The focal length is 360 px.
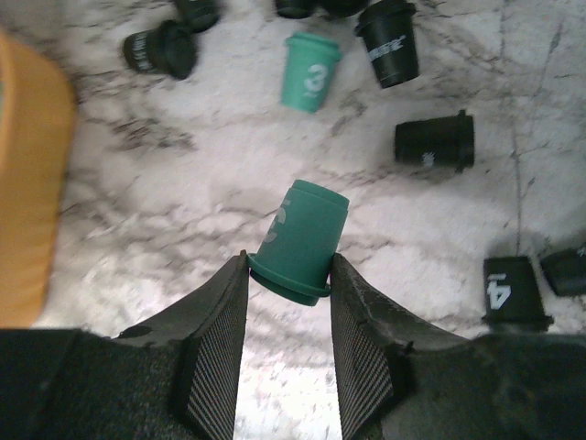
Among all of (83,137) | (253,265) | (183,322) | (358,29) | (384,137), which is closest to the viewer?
(183,322)

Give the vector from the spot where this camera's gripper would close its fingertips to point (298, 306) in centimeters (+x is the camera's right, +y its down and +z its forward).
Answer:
(0.8, 4.0, 10.0)

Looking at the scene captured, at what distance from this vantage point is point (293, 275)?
0.130m

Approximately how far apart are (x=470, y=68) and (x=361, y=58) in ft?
0.221

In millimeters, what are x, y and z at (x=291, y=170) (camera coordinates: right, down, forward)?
(-2, -35, 244)

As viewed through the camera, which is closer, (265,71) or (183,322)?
(183,322)

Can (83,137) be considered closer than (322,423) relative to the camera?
No

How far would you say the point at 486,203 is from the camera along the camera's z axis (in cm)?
22.3

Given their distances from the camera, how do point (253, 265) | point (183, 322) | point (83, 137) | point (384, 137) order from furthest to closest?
point (83, 137) > point (384, 137) > point (253, 265) > point (183, 322)

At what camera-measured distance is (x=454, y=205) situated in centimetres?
22.7

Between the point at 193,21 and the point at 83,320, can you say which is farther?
the point at 83,320

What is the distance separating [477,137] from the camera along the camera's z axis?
222 mm

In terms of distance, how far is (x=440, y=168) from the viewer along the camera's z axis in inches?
8.29

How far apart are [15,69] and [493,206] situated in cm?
29.8

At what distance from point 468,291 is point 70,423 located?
0.771ft

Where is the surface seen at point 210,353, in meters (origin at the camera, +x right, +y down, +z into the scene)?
(-0.018, 0.029, 0.078)

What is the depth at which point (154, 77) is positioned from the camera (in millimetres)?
258

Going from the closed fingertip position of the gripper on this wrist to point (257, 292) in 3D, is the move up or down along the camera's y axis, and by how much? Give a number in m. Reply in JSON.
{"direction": "down", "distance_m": 0.032}

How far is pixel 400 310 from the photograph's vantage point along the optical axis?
0.089 meters

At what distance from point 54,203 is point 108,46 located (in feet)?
0.406

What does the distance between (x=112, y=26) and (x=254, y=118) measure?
13.0 cm

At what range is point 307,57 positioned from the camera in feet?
0.680

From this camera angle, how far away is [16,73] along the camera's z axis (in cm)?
20.8

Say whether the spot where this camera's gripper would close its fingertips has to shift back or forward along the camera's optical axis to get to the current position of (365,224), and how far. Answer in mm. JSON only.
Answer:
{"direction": "forward", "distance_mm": 88}

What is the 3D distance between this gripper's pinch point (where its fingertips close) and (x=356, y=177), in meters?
0.110

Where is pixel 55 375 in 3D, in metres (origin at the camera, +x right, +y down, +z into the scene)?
(-0.023, 0.014, 0.034)

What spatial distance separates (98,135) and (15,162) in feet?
0.203
